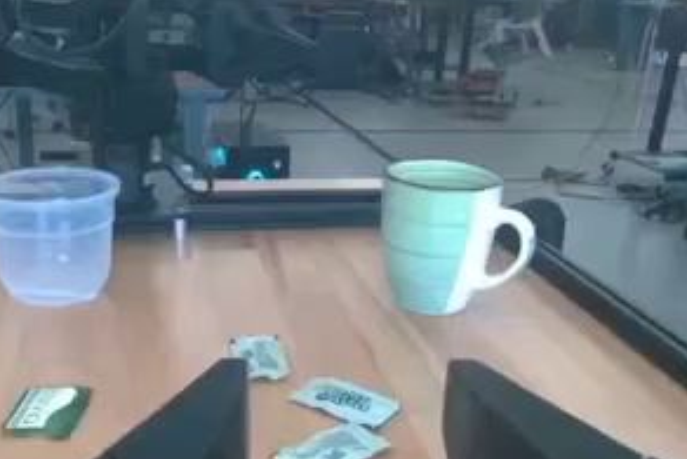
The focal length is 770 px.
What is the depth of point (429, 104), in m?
4.763
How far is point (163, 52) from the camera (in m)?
0.579
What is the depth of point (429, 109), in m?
4.745
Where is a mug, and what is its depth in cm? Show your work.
Pixel: (441, 236)
Edge pixels: (384, 237), (537, 237)
Size in the image = 537 - 384 = 153 px
Physical size ≈ 11.1 cm
Distance from the camera = focal length * physical size / size in the image = 770 * 11.1 / 153 = 55.9 cm
